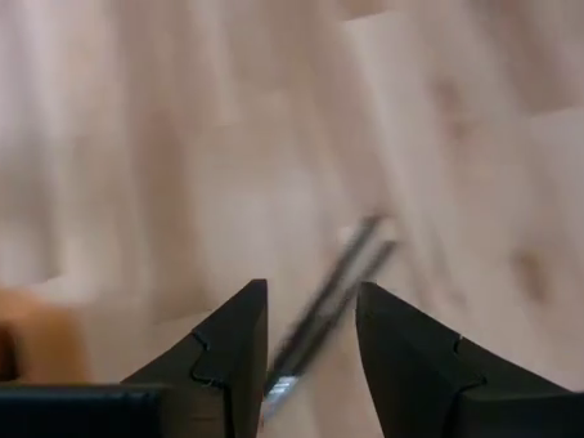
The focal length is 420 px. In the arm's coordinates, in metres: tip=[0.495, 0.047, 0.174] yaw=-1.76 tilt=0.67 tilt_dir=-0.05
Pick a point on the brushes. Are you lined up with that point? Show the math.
Brushes: pixel (332, 303)
Spot straight below the gripper: (321, 342)
Error right in the image ≈ 0.008 m
Error up in the image ≈ 0.024 m
Image right, in the arm's axes = (cos(yaw), sin(yaw)) = (cos(-1.76), sin(-1.76)) = (-0.188, -0.982)
Image up, in the arm's axes = (-sin(yaw), cos(yaw)) = (0.982, -0.188)
Move = error right * image right + error up * image up = 0.008 * (-0.188, -0.982) + 0.024 * (0.982, -0.188) = (0.022, -0.012) m
Target = tip + move = (0.495, 0.047) + (0.022, -0.012) = (0.517, 0.035) m
Distance to move = sqrt(0.022^2 + (-0.012)^2) = 0.025 m
Lined up (within 0.02 m)? 0.025 >= 0.02, so no
